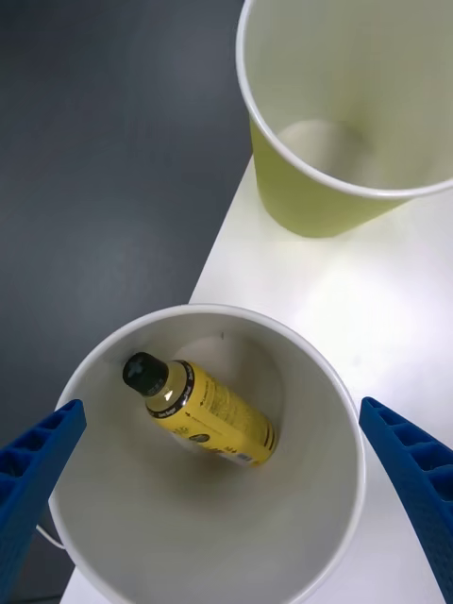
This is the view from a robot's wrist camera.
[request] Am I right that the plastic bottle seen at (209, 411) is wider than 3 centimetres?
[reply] yes
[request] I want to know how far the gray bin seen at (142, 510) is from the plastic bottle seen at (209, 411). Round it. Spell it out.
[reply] ten centimetres
